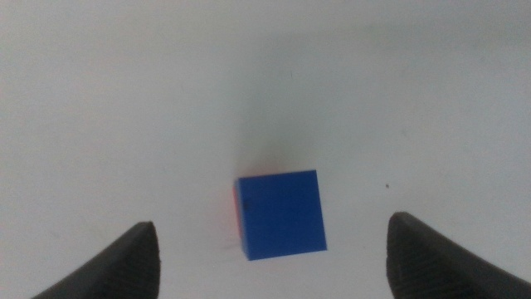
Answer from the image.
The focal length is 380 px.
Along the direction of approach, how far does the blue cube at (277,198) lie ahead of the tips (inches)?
5.1 inches or so.

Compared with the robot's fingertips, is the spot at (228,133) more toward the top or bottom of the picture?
The spot at (228,133) is nearer the top of the picture than the robot's fingertips.

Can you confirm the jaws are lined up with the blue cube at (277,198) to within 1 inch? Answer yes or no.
No.

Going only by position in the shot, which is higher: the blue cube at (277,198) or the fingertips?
In the shot, the blue cube at (277,198) appears higher than the fingertips.

